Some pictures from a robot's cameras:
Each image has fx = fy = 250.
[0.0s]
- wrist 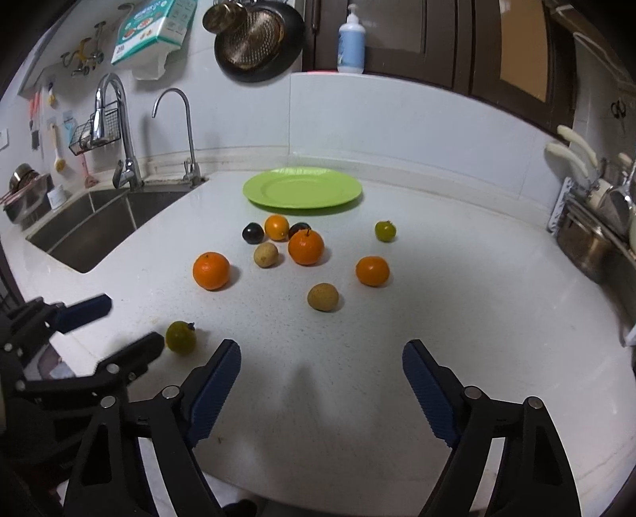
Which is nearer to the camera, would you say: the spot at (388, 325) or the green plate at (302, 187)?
spot at (388, 325)
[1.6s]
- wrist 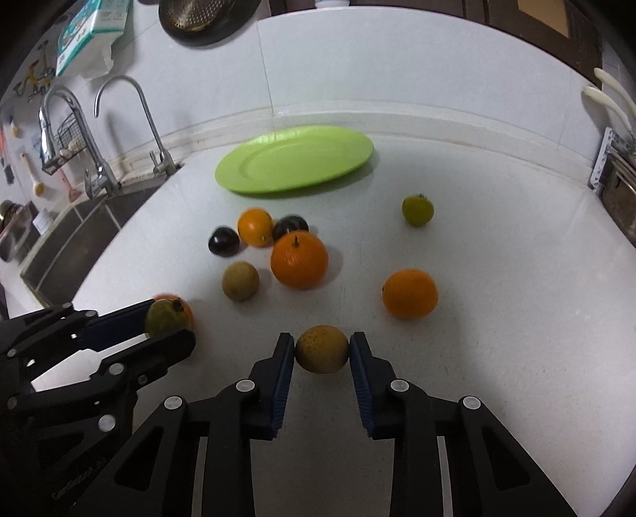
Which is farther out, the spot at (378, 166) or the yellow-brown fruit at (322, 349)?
spot at (378, 166)
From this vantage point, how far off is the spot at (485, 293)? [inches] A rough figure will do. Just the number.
6
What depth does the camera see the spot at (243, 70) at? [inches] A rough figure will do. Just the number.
13
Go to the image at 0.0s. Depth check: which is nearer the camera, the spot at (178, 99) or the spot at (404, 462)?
spot at (404, 462)
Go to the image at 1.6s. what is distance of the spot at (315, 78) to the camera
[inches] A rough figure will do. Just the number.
13
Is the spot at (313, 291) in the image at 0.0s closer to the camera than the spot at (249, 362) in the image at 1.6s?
No.
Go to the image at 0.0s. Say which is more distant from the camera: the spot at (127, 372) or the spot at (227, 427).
spot at (227, 427)
